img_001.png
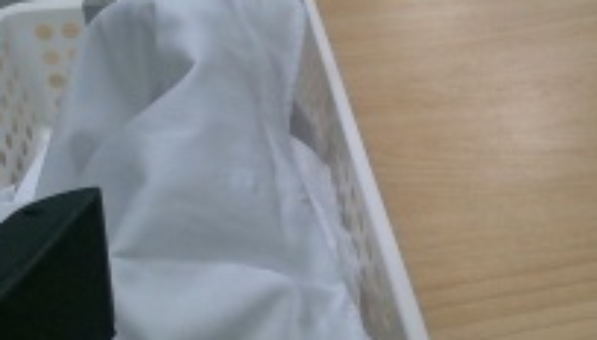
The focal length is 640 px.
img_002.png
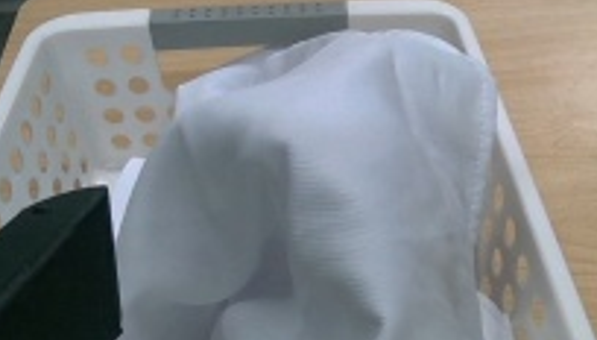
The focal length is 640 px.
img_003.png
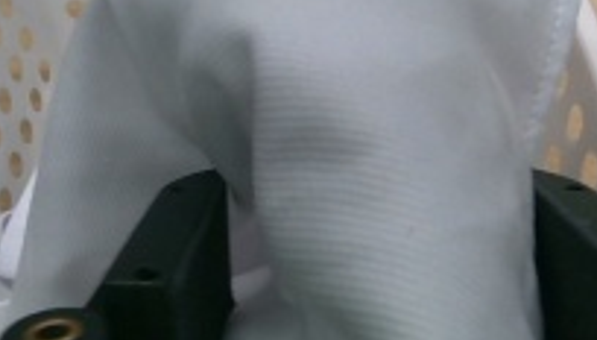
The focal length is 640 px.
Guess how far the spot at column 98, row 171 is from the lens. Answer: The spot at column 98, row 171 has a depth from the camera of 93 millimetres.
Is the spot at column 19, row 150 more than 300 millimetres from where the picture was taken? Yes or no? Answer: No.
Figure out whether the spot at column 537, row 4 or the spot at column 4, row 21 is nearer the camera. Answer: Between the spot at column 4, row 21 and the spot at column 537, row 4, the one more in the foreground is the spot at column 537, row 4.
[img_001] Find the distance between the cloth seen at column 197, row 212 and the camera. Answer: Along the camera's viewing axis, the cloth seen at column 197, row 212 is 174 millimetres out.
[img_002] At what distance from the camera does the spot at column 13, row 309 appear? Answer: The camera depth at the spot at column 13, row 309 is 68 millimetres.
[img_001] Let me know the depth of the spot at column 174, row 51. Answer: The range from the camera to the spot at column 174, row 51 is 193 millimetres.
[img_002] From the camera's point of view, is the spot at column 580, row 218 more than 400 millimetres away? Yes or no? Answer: No.
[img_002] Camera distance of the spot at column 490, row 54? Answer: The estimated depth of the spot at column 490, row 54 from the camera is 356 millimetres.
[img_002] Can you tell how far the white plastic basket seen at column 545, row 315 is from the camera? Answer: Along the camera's viewing axis, the white plastic basket seen at column 545, row 315 is 165 millimetres out.
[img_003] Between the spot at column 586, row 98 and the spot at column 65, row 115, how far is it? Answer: The distance of the spot at column 65, row 115 from the spot at column 586, row 98 is about 109 millimetres.
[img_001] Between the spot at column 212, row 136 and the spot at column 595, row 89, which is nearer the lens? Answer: Depth-wise, of the spot at column 595, row 89 and the spot at column 212, row 136, the nearer is the spot at column 212, row 136.
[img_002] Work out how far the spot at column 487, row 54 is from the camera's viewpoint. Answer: The spot at column 487, row 54 sits 356 millimetres from the camera.
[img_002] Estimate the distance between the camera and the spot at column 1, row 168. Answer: The photo places the spot at column 1, row 168 at a depth of 210 millimetres.
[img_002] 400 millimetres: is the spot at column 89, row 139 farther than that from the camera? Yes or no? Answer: No.
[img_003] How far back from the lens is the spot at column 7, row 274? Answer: Measured from the camera, the spot at column 7, row 274 is 160 millimetres away.
